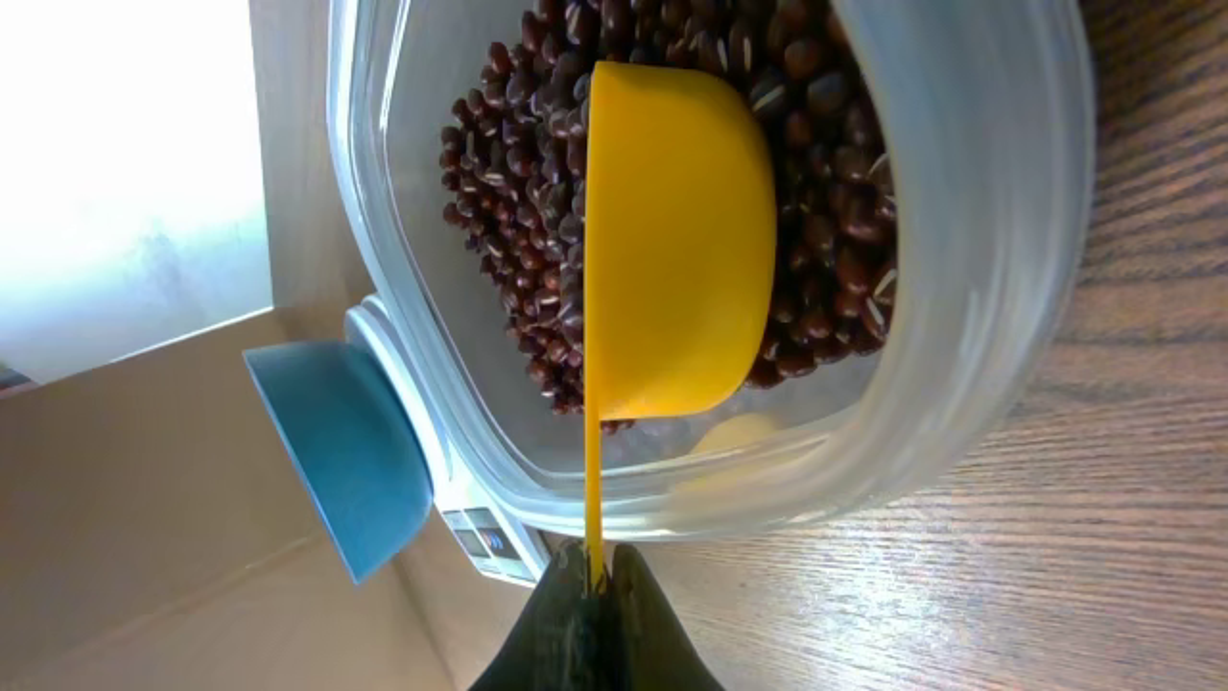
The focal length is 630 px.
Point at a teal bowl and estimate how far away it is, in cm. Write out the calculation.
Location: (321, 382)
Edge pixels: (301, 342), (403, 546)
Span in pixels = sqrt((403 - 301)**2 + (546 - 342)**2) = 228 px
True span ~ 14.2 cm
Depth = focal length * true span / span in pixels = 630 * 14.2 / 228 = 39.2 cm
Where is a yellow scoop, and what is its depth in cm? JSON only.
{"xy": [680, 198], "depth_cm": 9.0}
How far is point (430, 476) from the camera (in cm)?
39.7
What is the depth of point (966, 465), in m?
0.14
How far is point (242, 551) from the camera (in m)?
1.04
